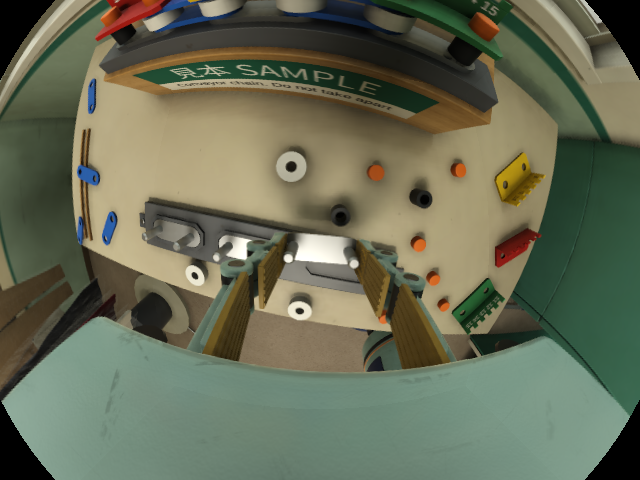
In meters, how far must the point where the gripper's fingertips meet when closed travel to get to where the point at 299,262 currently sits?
0.082

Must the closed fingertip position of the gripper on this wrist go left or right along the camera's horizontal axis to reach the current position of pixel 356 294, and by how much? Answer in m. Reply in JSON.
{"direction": "right", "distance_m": 0.052}

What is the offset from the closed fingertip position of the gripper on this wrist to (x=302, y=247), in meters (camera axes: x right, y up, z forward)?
(-0.020, 0.010, 0.030)

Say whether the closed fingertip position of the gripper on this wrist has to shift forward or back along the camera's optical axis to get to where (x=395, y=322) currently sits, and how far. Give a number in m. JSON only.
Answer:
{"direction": "back", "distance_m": 0.082}

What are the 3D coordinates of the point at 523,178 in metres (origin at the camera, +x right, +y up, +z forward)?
(0.335, 0.101, 0.231)

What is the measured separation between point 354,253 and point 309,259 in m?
0.053

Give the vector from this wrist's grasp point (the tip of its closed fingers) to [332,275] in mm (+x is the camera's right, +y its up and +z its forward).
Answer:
(15, -29, 82)

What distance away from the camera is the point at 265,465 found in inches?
0.52

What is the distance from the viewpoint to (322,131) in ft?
0.761

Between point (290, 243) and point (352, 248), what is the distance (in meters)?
0.065

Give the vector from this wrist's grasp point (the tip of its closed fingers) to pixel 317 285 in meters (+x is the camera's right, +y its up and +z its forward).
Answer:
(-0.005, -0.044, 0.088)

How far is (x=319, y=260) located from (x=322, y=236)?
0.027 metres

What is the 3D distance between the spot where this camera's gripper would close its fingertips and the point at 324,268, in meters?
0.081

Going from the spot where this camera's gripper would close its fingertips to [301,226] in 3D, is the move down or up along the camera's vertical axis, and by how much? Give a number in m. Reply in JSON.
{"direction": "up", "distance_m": 0.035}

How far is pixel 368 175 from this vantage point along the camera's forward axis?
242 millimetres

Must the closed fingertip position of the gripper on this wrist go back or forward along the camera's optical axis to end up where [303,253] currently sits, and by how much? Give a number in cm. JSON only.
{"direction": "forward", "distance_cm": 3.2}

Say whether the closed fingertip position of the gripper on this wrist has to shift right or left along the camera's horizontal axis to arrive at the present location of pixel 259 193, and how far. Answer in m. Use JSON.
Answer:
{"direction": "left", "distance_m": 0.077}

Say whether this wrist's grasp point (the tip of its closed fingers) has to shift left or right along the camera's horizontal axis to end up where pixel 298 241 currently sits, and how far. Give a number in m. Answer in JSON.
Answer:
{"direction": "left", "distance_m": 0.024}

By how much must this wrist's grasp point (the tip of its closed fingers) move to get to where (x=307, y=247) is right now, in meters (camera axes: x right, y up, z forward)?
(-0.015, 0.010, 0.030)

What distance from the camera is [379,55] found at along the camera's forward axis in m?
0.105
